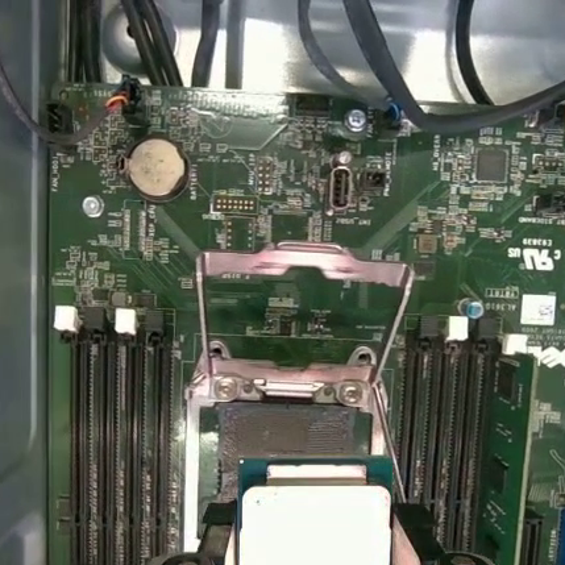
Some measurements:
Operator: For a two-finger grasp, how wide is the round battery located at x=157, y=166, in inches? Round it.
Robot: Approx. 1 inch.
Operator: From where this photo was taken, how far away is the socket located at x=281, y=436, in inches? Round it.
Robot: Approx. 8 inches.
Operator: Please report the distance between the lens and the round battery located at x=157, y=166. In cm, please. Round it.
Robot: Approx. 19 centimetres.
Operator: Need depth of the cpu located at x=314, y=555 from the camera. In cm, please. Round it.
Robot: Approx. 14 centimetres.
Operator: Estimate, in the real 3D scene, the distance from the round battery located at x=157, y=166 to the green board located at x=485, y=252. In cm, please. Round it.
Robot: Approx. 13 centimetres.
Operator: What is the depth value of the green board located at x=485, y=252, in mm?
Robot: Approx. 198 millimetres.
